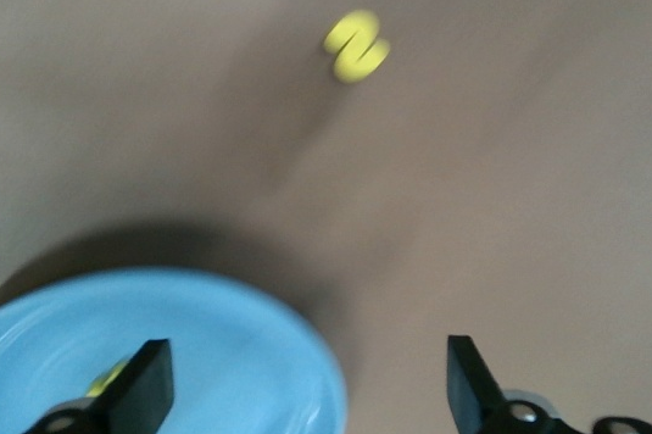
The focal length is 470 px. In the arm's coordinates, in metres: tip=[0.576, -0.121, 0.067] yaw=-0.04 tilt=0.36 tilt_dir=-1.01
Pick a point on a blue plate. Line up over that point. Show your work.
Blue plate: pixel (254, 384)
Going straight down, the gripper lands at: (287, 241)
Gap right in the picture ≈ -0.024 m
Gap up in the picture ≈ -0.079 m
Picture right, in the arm's axes = (cos(yaw), sin(yaw)) = (cos(-0.04), sin(-0.04)) = (0.999, -0.040)
Picture up, in the arm's axes = (-sin(yaw), cos(yaw)) = (0.040, 0.999)
Move = gap right · picture right + gap up · picture up = -0.024 · (0.999, -0.040) + (-0.079) · (0.040, 0.999) = (-0.027, -0.078) m
Goal = tip + move = (0.576, -0.121) + (-0.027, -0.078) = (0.549, -0.199) m
Distance to move = √((-0.027)² + (-0.078)²) = 0.083 m
Already lined up (within 0.02 m)? 0.083 ≥ 0.02, so no
